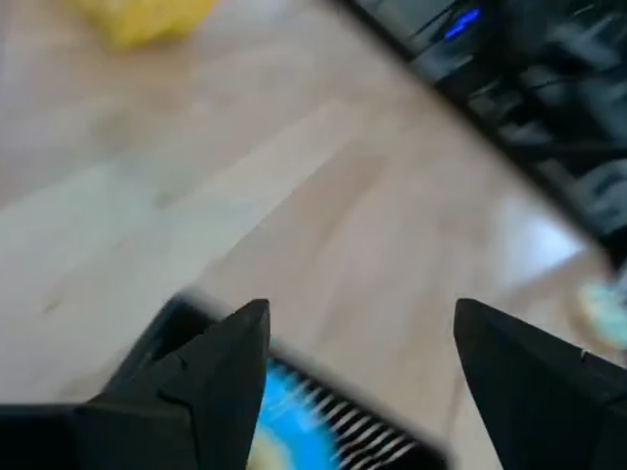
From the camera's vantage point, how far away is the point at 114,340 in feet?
0.68

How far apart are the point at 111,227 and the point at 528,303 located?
0.40m

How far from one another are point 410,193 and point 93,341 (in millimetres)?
327

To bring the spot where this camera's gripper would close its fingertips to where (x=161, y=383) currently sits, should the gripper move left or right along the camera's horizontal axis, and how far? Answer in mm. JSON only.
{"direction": "left", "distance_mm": 36}

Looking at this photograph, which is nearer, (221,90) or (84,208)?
(84,208)

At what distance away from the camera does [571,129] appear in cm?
84.1

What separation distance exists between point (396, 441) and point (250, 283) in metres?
0.12

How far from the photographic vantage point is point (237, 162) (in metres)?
0.33

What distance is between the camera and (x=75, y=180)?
245 mm

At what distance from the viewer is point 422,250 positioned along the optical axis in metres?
0.39

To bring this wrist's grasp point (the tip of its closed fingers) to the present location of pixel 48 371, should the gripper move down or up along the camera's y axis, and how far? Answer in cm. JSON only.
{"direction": "down", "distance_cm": 4.0}

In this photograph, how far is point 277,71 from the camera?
43.4 centimetres

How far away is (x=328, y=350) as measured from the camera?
0.27 metres

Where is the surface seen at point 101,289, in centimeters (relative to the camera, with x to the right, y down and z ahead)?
(-10.9, 2.8, 21.8)

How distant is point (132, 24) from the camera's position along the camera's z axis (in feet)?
1.04

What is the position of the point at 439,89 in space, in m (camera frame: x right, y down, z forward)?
(0.201, -0.232, 0.671)

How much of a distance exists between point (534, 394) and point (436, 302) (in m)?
0.29

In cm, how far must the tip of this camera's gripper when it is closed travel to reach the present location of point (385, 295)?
22.5

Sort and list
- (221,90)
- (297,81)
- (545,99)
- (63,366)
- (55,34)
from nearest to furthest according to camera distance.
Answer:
(63,366)
(55,34)
(221,90)
(297,81)
(545,99)

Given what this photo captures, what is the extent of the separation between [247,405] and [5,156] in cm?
22.5

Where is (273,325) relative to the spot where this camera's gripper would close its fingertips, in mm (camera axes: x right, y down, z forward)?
(-37, 35, 150)

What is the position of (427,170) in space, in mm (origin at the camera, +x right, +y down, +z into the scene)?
(133, -75, 489)

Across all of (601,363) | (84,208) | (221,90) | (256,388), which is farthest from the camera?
(221,90)

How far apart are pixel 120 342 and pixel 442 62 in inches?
25.86

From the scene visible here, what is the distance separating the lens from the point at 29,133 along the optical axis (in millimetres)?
246

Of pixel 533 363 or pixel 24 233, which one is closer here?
pixel 533 363

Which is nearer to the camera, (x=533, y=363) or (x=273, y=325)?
(x=533, y=363)
